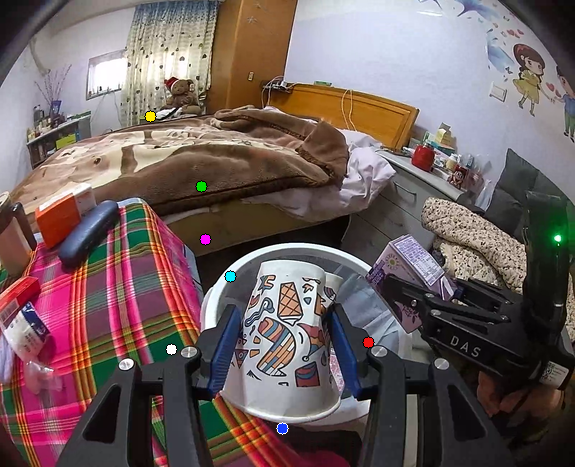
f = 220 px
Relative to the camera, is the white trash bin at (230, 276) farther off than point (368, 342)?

yes

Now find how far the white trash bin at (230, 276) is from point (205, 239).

approximately 41.8 cm

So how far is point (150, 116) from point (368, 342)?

approximately 256.1 cm

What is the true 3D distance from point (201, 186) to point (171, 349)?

approximately 48.9 cm

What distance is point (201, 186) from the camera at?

approximately 56.1 cm

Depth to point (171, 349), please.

approximately 17.4 cm

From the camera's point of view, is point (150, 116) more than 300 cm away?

no

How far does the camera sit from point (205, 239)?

approximately 62.6 cm

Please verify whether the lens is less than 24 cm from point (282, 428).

yes

